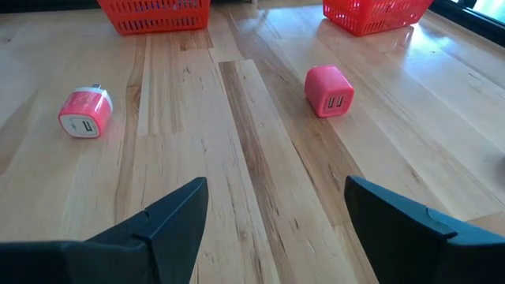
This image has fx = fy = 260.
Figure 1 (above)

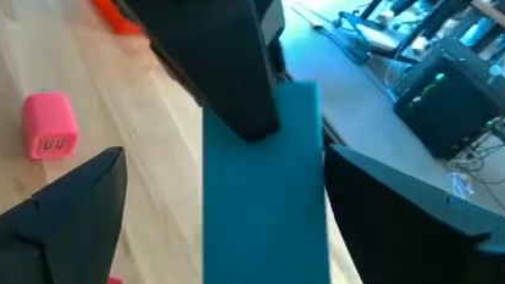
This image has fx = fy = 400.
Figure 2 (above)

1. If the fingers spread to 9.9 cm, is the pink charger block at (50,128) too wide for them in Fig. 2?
No
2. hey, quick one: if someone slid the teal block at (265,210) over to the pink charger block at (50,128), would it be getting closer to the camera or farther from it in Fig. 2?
Farther
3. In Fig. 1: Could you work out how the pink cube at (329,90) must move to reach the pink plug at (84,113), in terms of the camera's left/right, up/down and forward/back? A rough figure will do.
Left: 20 cm, then down: 2 cm, then back: 2 cm
